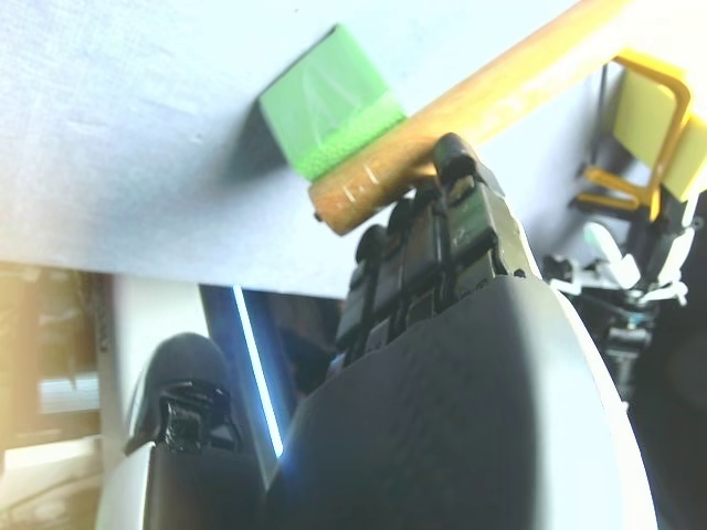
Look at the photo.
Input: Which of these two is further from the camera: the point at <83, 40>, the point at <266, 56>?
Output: When the point at <83, 40> and the point at <266, 56> are compared by camera distance, the farther is the point at <266, 56>.
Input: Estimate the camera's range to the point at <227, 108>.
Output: Measured from the camera, the point at <227, 108> is 213 millimeters away.
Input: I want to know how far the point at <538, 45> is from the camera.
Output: The z-distance from the camera to the point at <538, 45> is 162 millimeters.
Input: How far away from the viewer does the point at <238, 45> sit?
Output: As far as I can tell, the point at <238, 45> is 188 millimeters from the camera.
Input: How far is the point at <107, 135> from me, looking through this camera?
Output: The estimated depth of the point at <107, 135> from the camera is 197 millimeters.
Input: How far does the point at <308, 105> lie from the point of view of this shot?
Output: Looking through the camera, the point at <308, 105> is about 190 millimeters away.
